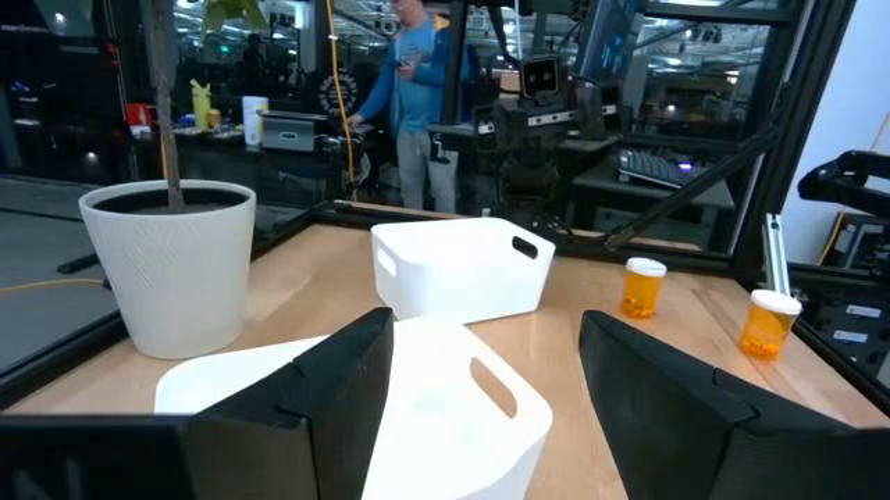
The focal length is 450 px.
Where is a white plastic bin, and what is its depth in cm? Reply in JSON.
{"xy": [452, 271], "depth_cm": 45.6}
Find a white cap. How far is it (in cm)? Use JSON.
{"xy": [773, 300], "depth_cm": 47.8}
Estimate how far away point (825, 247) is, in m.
2.163
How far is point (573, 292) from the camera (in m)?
0.617
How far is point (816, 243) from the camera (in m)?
2.168
